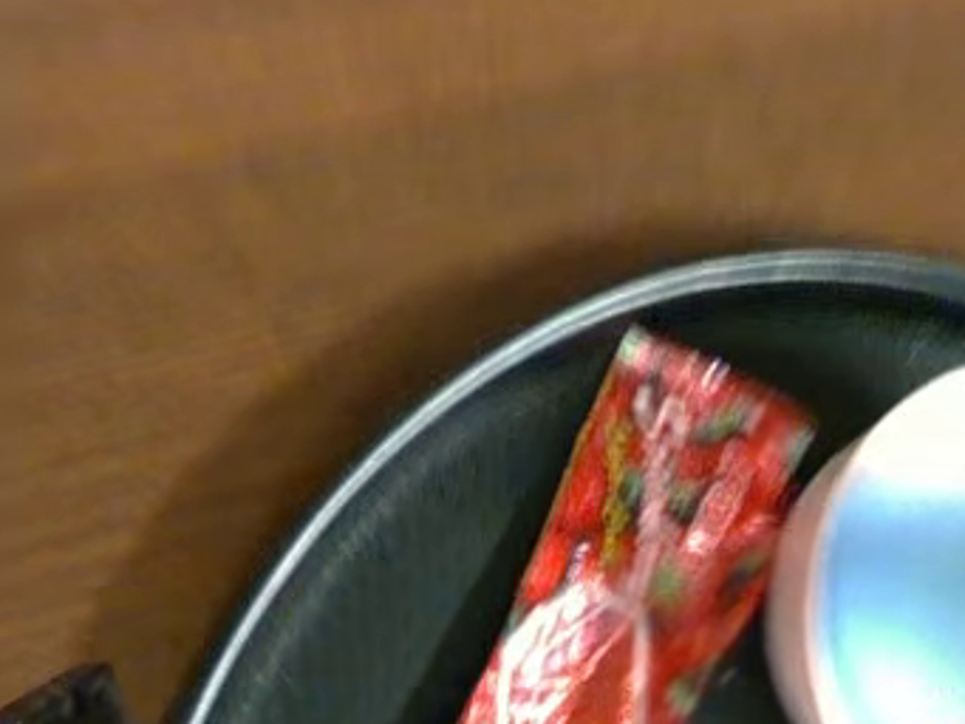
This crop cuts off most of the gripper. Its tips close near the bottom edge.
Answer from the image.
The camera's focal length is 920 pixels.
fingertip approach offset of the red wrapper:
11.0 centimeters.
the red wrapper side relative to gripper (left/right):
Right.
